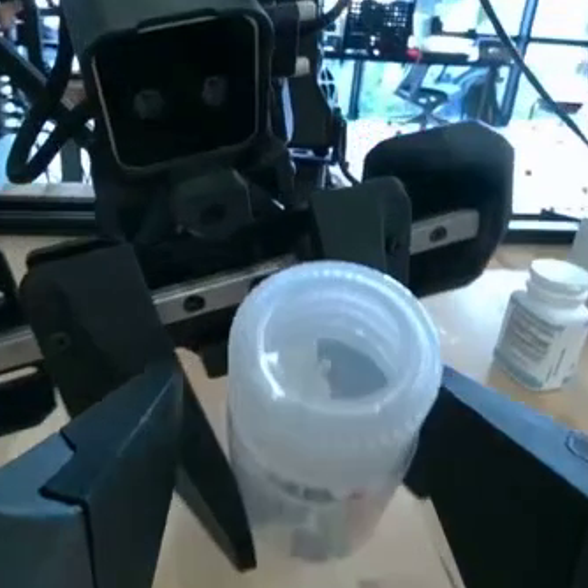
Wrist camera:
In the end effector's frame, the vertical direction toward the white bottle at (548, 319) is down.
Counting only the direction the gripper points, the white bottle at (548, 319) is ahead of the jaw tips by 10.3 in.
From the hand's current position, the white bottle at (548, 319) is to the right.
